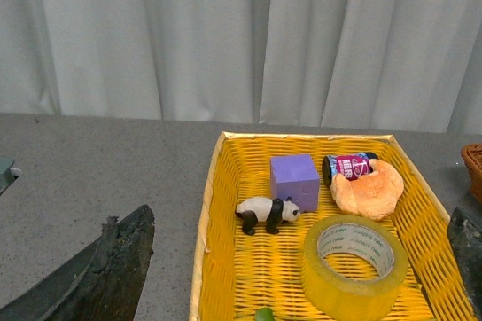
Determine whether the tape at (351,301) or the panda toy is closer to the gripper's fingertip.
That's the tape.

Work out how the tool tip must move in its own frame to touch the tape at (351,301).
The gripper should go 7.3 cm to the right, 22.7 cm down and 14.5 cm forward.

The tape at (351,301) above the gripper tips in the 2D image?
No.

